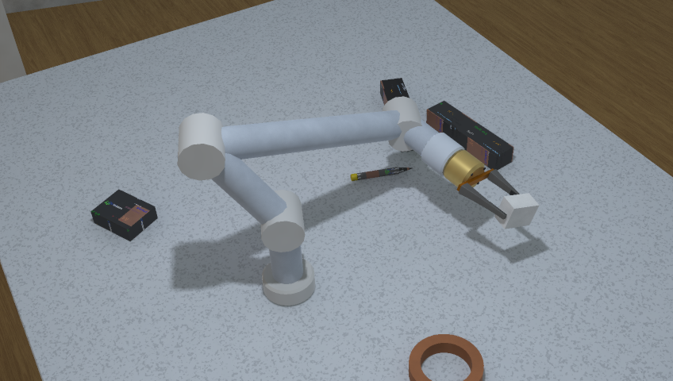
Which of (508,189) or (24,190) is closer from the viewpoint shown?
(508,189)

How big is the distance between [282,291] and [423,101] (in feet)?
2.016

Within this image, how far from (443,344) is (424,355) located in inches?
1.32

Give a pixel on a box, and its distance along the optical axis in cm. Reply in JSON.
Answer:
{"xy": [470, 135], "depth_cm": 163.7}

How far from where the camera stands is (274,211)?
1.272 m

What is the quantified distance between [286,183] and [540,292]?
513 millimetres

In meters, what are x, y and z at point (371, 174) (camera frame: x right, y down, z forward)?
(0.066, -0.031, 1.604)

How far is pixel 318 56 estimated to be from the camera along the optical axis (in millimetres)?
1936

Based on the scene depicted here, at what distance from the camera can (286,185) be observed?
160.8 cm

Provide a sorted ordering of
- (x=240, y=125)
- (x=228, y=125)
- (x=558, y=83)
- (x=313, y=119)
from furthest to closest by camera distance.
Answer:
(x=558, y=83) → (x=228, y=125) → (x=313, y=119) → (x=240, y=125)

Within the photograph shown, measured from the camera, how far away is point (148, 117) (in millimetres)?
1787

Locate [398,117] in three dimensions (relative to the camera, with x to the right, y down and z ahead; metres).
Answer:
(0.104, -0.124, 1.438)

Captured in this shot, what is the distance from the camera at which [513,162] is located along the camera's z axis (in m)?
1.631

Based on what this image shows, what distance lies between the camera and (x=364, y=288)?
4.610ft

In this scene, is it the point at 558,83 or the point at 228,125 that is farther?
the point at 558,83

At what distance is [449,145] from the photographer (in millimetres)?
1405

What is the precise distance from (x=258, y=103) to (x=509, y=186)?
2.085 ft

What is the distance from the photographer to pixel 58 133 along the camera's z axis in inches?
69.23
